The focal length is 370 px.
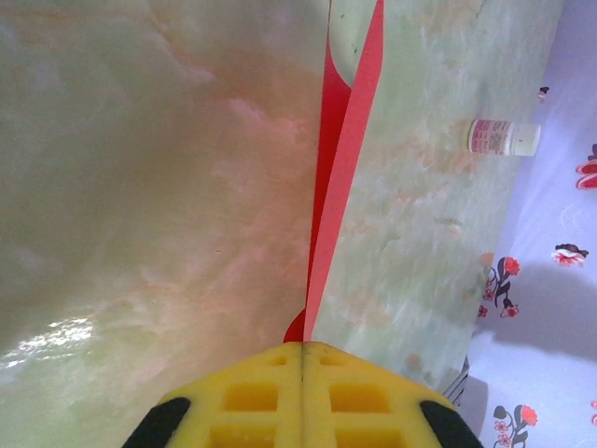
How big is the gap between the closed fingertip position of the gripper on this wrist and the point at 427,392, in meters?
0.037

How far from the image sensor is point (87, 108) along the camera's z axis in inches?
3.35

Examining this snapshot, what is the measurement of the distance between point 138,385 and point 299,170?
9.7 cm

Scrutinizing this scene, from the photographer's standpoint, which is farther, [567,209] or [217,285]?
[567,209]

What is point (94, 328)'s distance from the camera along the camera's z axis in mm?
99

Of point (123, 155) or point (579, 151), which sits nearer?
point (123, 155)

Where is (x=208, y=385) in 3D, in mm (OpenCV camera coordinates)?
(-17, 31, 69)

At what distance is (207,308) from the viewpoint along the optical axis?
0.130 metres

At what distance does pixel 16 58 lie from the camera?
0.073 m

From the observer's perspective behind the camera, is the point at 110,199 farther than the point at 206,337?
No

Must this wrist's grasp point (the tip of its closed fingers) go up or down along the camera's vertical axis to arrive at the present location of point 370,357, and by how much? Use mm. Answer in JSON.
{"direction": "down", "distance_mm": 68}

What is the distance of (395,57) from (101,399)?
0.197 metres

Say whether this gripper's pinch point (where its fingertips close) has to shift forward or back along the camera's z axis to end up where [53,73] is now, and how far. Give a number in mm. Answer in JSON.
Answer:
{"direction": "back", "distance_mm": 17}

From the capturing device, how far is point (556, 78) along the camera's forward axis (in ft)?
1.949

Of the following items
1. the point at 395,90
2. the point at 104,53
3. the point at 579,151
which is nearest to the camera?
the point at 104,53

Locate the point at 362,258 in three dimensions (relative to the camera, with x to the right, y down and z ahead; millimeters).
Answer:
(38, 20, 216)

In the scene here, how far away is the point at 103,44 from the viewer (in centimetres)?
8.5

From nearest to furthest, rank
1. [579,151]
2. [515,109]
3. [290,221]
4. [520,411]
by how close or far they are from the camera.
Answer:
[290,221] < [515,109] < [579,151] < [520,411]

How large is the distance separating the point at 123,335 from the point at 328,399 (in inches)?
2.75

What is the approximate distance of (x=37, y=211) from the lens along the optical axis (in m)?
0.082

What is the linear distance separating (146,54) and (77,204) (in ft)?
0.136

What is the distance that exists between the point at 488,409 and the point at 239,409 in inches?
28.78

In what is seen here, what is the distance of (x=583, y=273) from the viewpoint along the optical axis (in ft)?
1.855

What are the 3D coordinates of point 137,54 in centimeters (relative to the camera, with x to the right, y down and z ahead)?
(-4.0, -4.2, 9.1)

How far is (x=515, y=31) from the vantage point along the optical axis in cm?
36.9

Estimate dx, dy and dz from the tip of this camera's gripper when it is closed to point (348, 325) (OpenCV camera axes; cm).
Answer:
(2.9, 3.2, 12.8)

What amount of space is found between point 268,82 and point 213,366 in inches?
4.18
